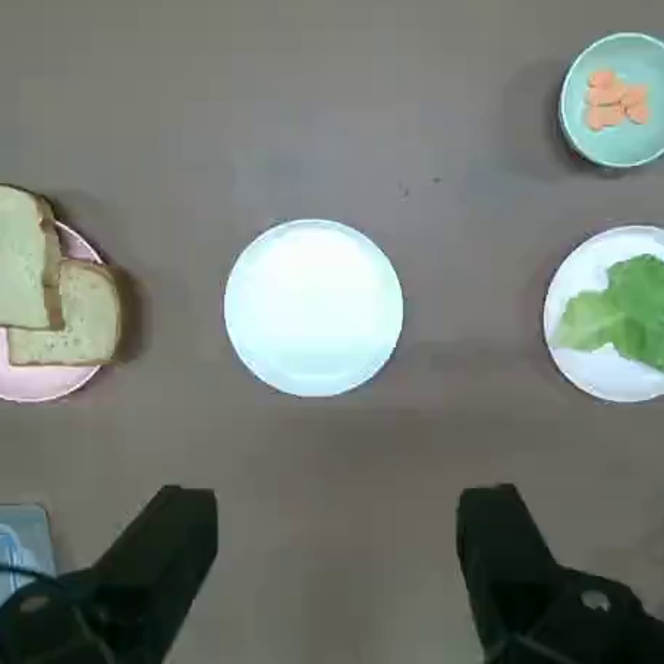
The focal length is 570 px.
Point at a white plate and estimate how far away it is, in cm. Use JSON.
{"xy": [601, 371], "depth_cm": 59.9}
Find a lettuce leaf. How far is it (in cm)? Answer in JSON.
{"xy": [647, 312], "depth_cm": 58.7}
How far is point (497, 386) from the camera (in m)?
0.615
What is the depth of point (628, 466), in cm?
62.8
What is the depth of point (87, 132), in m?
0.581
